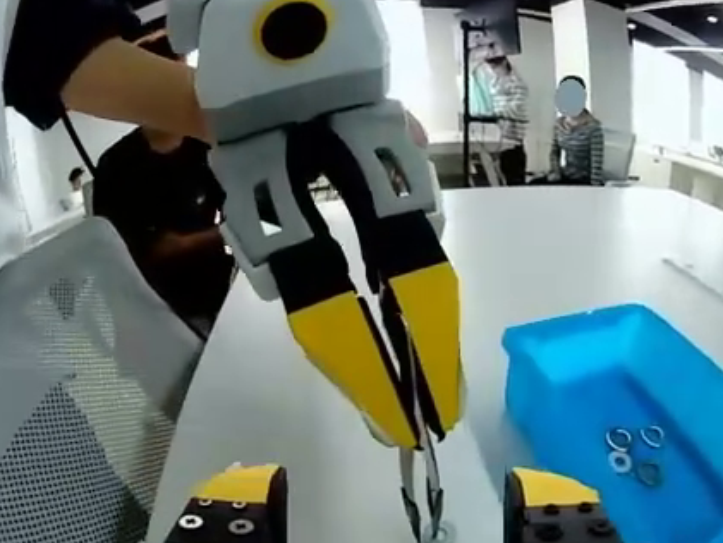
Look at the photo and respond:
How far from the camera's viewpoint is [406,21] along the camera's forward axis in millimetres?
3541

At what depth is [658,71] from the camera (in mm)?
3164

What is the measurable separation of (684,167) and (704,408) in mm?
3263

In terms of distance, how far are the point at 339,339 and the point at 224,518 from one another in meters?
0.057

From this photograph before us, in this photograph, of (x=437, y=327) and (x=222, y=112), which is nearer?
(x=437, y=327)

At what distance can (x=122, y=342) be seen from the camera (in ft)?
0.797

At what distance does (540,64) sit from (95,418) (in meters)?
4.942

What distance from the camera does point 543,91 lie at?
3.711 metres

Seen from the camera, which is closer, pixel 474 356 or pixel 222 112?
pixel 222 112

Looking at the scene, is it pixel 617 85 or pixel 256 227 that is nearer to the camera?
pixel 256 227

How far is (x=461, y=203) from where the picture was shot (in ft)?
2.189

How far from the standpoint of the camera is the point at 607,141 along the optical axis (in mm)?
1879

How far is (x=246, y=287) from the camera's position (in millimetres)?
419

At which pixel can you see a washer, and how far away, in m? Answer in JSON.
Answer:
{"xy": [438, 536], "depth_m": 0.134}

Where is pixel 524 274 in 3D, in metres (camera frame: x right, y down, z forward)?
(0.180, 0.000, 0.374)

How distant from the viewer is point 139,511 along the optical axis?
0.164 meters

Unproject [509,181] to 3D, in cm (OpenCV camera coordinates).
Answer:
(105.1, -67.6, 243.1)

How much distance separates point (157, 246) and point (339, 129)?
0.998m

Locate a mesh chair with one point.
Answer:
[0,457]
